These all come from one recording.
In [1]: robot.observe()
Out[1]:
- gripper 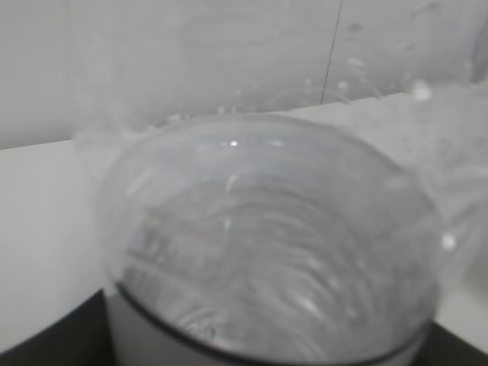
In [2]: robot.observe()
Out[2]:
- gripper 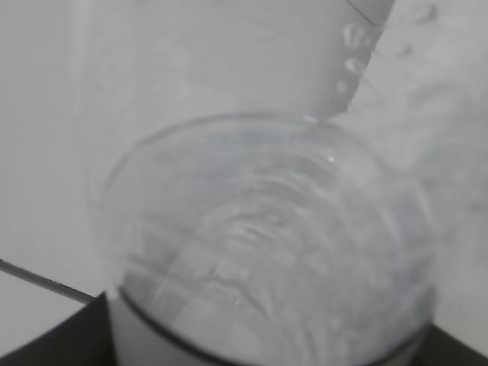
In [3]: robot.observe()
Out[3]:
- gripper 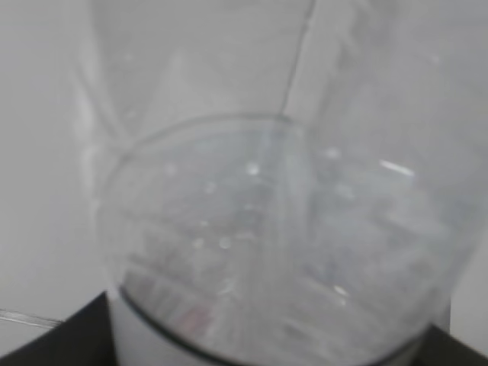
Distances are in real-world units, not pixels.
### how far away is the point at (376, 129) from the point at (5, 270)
About 0.275 m apart.

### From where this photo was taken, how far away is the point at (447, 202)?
Roughly 0.271 m.

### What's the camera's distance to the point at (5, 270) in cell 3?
Approximately 0.251 m.

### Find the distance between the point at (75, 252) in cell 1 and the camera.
The point at (75, 252) in cell 1 sits about 0.222 m away.

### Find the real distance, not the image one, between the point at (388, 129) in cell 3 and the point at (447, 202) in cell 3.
Estimated: 0.066 m.

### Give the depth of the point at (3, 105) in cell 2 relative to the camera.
The camera is 0.272 m from the point at (3, 105) in cell 2.

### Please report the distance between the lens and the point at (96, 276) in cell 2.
The camera is 0.261 m from the point at (96, 276) in cell 2.

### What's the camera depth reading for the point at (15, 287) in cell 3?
About 0.252 m from the camera.

